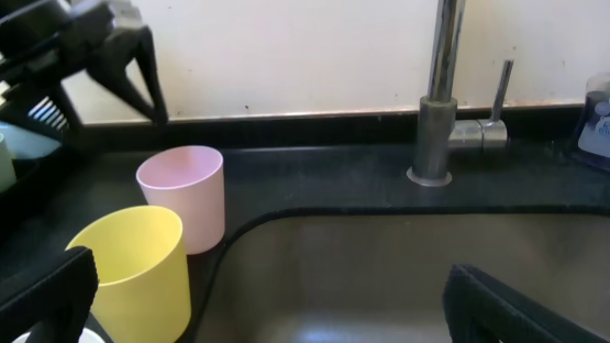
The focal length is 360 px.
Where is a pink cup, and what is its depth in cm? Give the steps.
Pixel: (184, 195)
Edge pixels: (147, 201), (224, 199)
Span in the image = √((224 - 147)² + (201 - 199)²) = 77 px
Actual span ≈ 7.2 cm
Depth = focal length × actual span / span in the image = 360 × 7.2 / 77 = 33.7 cm
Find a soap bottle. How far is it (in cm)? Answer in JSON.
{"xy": [605, 122], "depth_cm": 42.5}
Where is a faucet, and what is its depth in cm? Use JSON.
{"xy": [445, 78], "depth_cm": 38.5}
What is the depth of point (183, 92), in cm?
55.9
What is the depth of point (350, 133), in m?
0.53
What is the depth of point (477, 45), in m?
0.49
